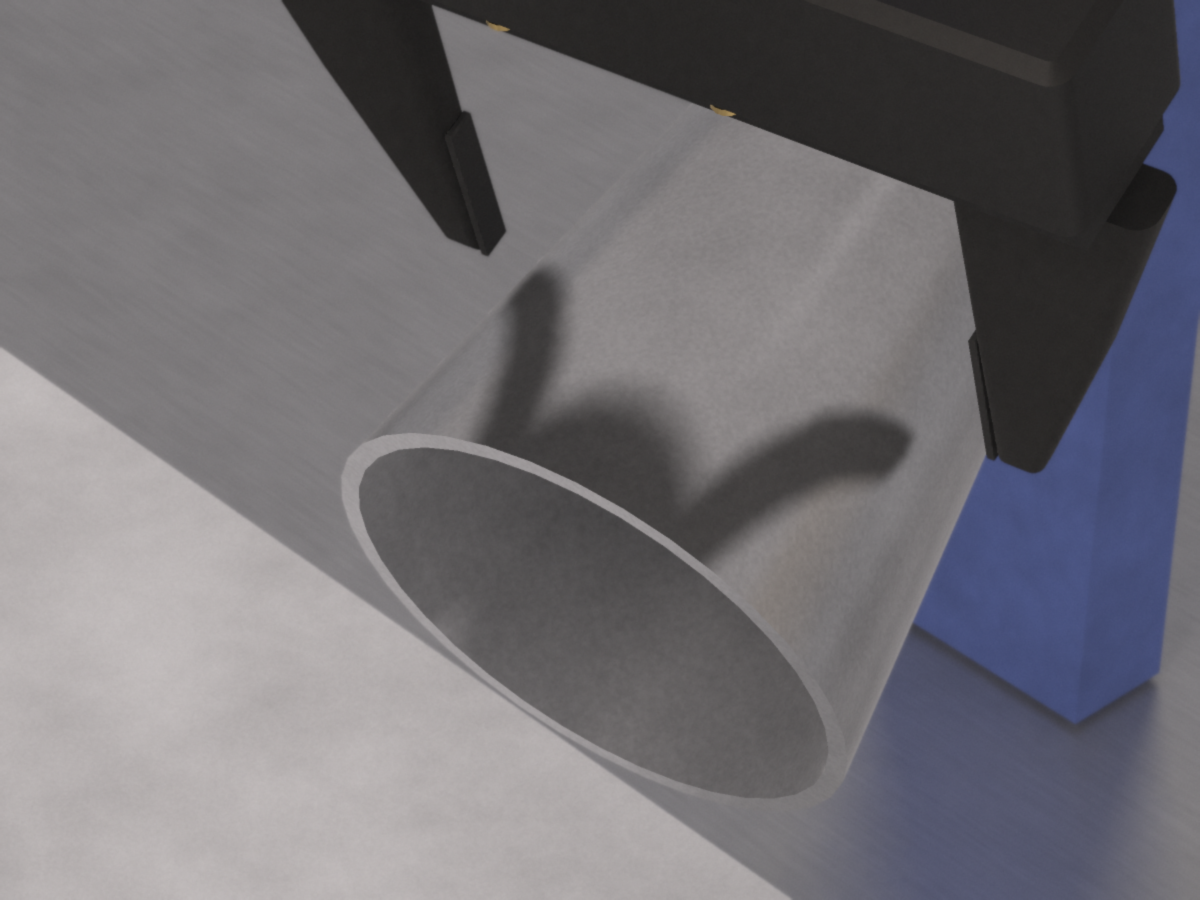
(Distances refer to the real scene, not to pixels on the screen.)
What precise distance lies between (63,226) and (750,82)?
214.0 centimetres

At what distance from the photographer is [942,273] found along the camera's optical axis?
0.59m

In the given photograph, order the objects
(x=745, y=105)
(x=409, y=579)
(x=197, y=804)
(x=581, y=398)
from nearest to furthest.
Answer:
(x=745, y=105)
(x=581, y=398)
(x=409, y=579)
(x=197, y=804)

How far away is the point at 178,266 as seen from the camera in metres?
2.59

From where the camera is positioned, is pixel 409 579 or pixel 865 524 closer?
pixel 865 524

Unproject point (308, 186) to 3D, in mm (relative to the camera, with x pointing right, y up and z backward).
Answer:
(-185, 167, -2666)

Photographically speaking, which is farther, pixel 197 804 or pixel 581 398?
pixel 197 804

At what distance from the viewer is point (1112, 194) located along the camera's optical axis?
51.2cm

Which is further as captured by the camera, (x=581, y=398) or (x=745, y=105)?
(x=581, y=398)

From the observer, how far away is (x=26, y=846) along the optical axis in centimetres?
96.7

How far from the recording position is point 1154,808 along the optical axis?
216.6cm

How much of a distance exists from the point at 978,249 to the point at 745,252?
0.174 ft

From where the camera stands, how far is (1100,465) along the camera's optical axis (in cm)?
212.2

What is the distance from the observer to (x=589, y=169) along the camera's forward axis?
105.83 inches

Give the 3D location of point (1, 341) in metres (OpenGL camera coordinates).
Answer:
(-0.359, 0.065, -2.514)

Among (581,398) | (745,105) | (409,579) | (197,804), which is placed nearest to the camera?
(745,105)

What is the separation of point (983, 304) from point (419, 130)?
93 millimetres

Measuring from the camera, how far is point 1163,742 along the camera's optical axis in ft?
7.25

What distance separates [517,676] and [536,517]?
0.079 feet

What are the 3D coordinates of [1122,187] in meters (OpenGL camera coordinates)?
(0.064, 0.032, -0.514)

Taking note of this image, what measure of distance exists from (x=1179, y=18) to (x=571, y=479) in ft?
4.86

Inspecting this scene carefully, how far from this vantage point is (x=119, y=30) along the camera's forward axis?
2831 millimetres

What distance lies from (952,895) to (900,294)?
1.55 meters
